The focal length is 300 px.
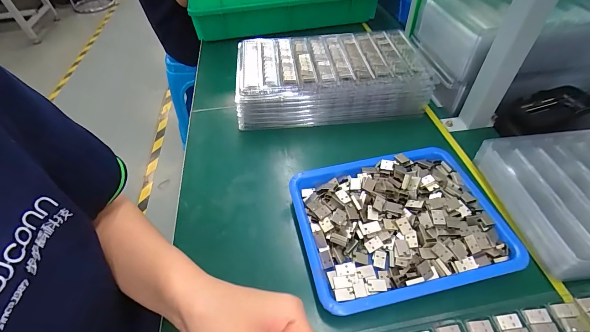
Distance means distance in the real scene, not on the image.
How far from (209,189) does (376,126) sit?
27.3 cm

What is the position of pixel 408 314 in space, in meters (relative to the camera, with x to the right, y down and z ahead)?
(0.107, 0.140, 0.281)

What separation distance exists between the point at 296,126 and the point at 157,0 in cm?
89.3

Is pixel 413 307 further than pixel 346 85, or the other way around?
pixel 346 85

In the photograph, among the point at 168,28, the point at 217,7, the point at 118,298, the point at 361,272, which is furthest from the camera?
the point at 168,28

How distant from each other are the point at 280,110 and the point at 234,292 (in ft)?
1.004

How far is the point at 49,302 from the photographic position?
0.642ft

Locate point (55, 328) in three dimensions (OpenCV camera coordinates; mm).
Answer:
(-160, 108, 199)

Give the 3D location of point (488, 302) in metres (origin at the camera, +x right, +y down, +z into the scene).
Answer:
(0.188, 0.132, 0.290)

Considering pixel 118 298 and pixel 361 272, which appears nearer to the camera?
pixel 118 298

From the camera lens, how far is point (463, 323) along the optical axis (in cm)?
27.5

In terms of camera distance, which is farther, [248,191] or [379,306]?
[248,191]

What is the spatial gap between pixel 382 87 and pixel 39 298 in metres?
0.433

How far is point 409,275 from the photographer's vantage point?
0.290 m

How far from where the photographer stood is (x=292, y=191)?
1.192ft

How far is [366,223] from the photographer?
33.1 cm

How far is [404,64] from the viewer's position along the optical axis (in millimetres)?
454

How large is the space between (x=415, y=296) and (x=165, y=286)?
21.8 centimetres

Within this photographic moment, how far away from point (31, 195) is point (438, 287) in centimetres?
33.0

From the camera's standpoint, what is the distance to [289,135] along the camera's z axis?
47.9cm

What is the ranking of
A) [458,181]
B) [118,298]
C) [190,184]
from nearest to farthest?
[118,298], [458,181], [190,184]

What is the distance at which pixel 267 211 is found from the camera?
376 mm

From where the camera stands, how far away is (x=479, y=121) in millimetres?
456
